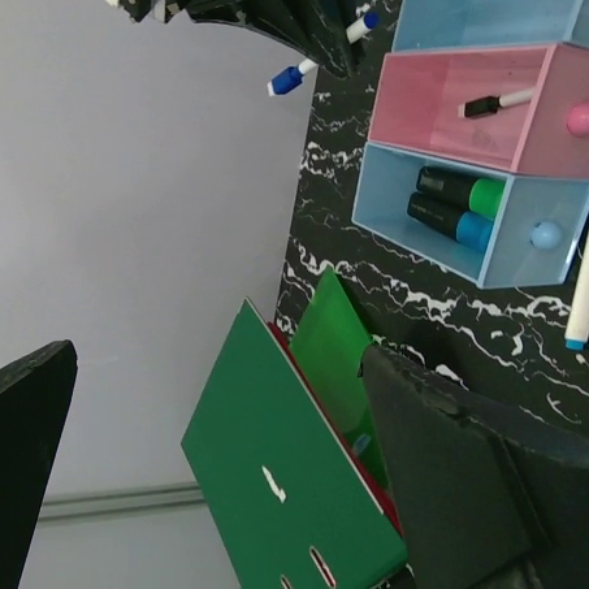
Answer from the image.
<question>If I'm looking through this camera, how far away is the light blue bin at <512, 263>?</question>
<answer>33.2cm.</answer>
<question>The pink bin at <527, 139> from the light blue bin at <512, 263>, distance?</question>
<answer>8.0cm.</answer>
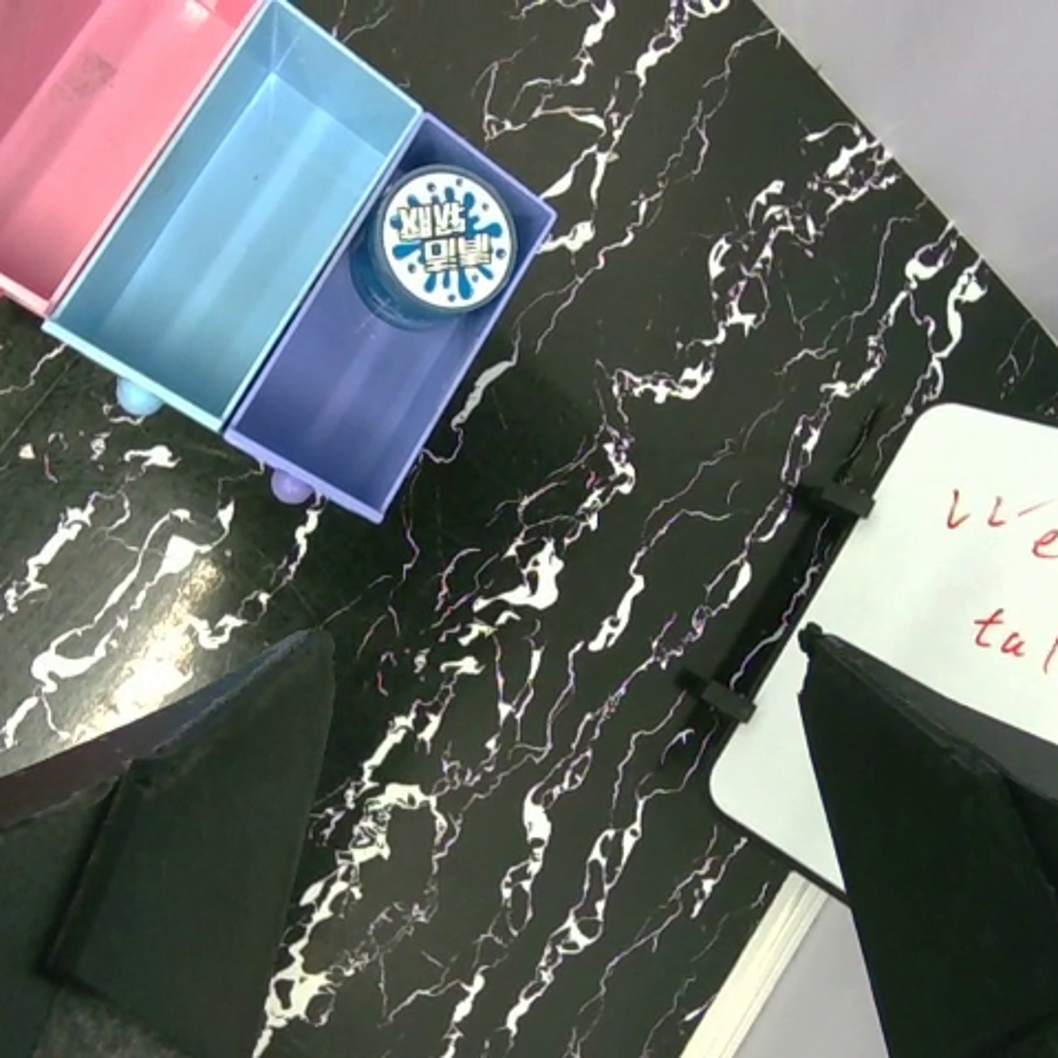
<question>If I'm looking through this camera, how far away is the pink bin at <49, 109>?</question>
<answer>38.4cm.</answer>
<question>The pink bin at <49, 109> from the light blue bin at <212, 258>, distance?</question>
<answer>9.1cm.</answer>
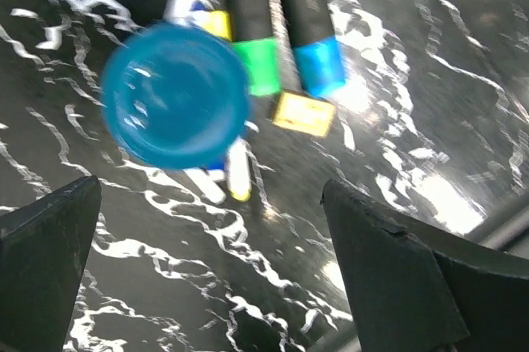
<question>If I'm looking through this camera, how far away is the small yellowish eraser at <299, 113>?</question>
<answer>24.5cm.</answer>
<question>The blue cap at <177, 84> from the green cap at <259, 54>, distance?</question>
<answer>8.2cm.</answer>
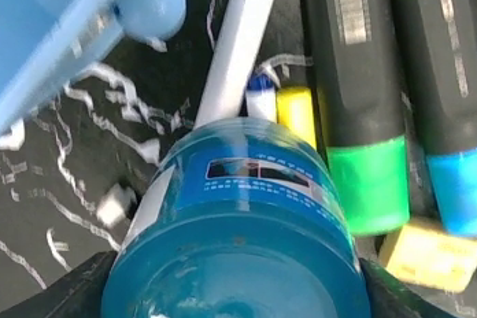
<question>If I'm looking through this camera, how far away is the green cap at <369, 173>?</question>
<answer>18.1cm.</answer>
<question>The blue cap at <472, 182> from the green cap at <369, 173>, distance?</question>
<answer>3.6cm.</answer>
